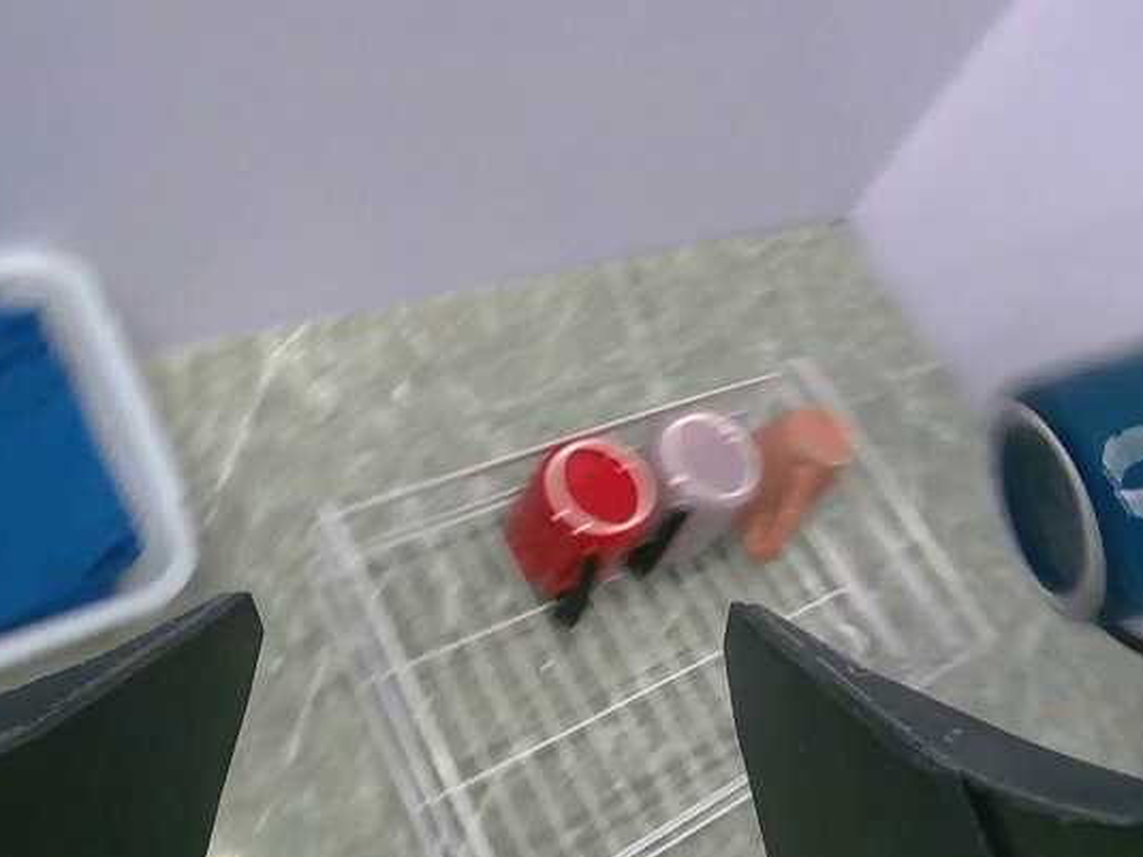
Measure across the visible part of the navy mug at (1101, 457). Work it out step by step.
True size ≈ 7.8 cm
Opposite edges: (1101, 362), (1101, 625)
Apparent size = 625 - 362 = 263 px
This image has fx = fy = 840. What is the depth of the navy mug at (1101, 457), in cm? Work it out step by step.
Distance from the camera = focal length × true size / apparent size = 840 × 7.8 / 263 = 24.9 cm
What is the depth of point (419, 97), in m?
0.57
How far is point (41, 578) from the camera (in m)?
0.51
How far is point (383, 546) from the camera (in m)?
0.63
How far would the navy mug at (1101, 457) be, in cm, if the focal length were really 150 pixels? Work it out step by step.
Distance from the camera = focal length × true size / apparent size = 150 × 7.8 / 263 = 4.4 cm
